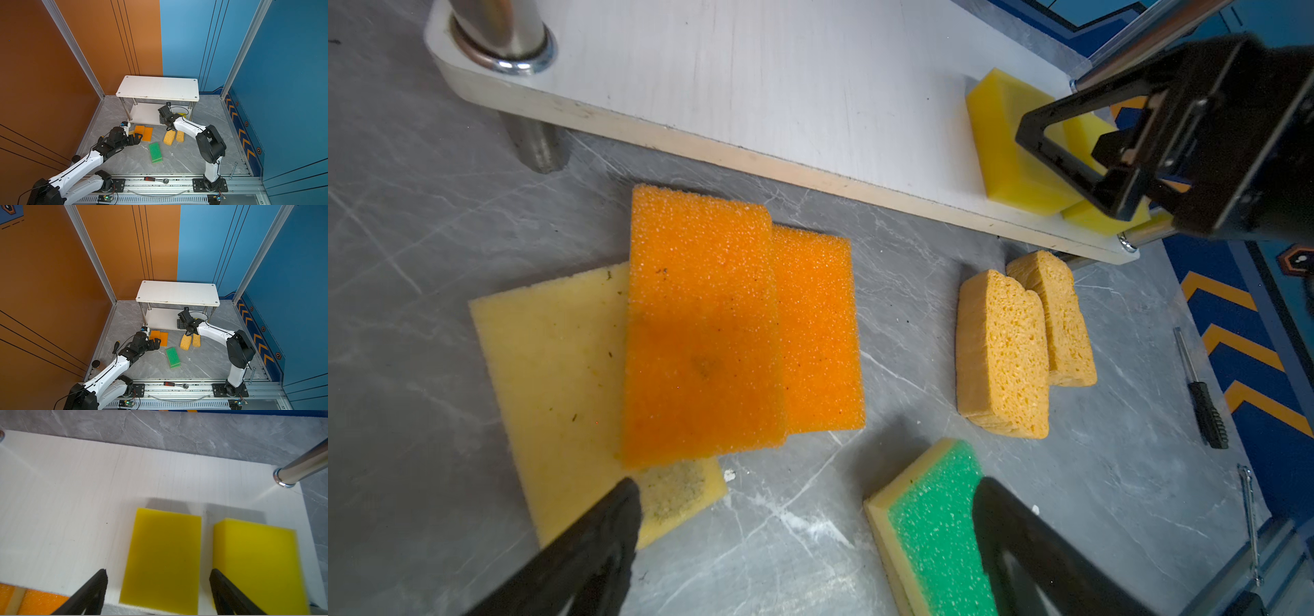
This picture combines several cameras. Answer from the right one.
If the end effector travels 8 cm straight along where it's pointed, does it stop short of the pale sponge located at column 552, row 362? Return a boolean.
False
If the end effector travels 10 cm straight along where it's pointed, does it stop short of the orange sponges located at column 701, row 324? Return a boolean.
False
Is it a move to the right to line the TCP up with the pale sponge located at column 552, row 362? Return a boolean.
False
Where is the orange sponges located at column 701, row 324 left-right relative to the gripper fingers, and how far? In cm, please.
Left 4.6 cm.
